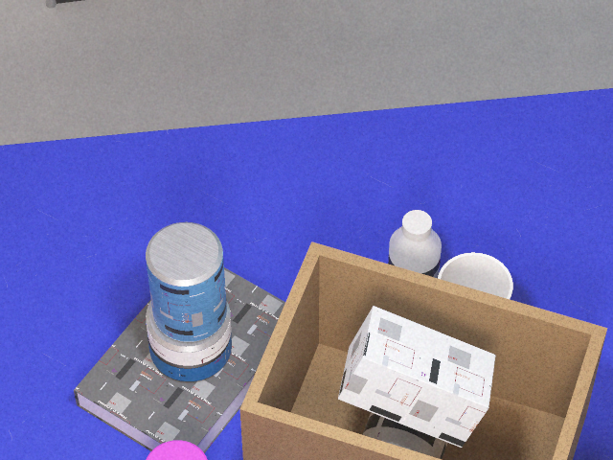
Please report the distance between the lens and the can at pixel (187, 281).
1.78 metres
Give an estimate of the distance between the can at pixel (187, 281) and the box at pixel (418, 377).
0.24 metres
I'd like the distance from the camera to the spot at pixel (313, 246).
1.86 metres
